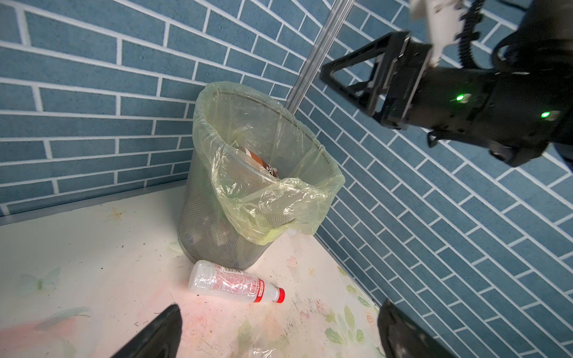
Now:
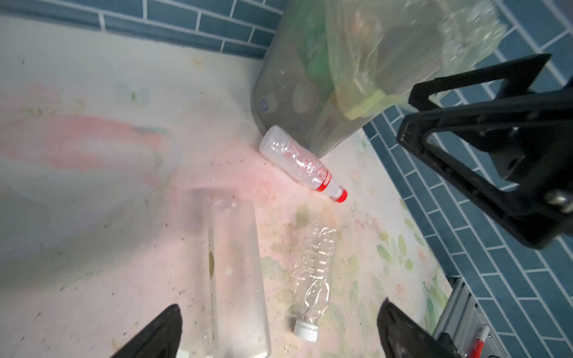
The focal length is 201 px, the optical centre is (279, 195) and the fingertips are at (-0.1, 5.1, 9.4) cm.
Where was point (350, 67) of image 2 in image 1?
[244, 225]
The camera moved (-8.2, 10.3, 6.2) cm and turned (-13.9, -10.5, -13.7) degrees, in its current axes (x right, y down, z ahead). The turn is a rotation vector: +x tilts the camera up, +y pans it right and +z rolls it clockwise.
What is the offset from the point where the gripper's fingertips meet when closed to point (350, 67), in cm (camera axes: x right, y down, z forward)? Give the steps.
In image 1: (244, 225)
Lens distortion: small, but non-square pixels can throw off triangulation
Depth ≈ 24.3 cm
Right of the camera ≈ 8.6 cm
Down from the camera ≈ -14.5 cm
From the fingertips = (right, down, depth) − fingertips = (8.6, -14.5, 24.3) − (-0.1, 5.1, 9.4) = (8.7, -19.6, 14.9) cm
Between the fingers? no
